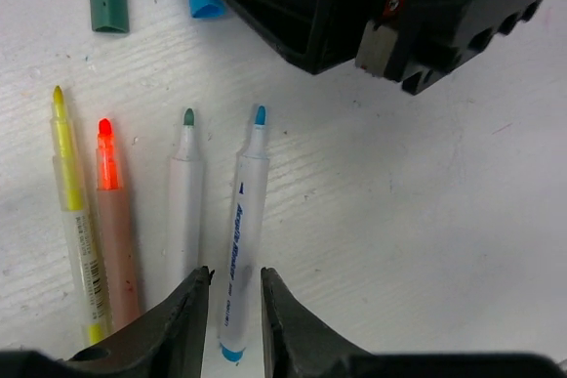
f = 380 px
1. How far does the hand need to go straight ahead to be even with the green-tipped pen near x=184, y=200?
2.8 cm
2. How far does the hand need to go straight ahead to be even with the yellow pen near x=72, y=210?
1.6 cm
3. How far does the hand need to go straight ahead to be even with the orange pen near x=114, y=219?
1.6 cm
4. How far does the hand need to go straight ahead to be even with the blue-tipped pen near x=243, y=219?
2.6 cm
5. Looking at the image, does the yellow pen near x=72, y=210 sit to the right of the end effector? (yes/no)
no
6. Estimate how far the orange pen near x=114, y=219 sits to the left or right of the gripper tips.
left: 4.8 cm
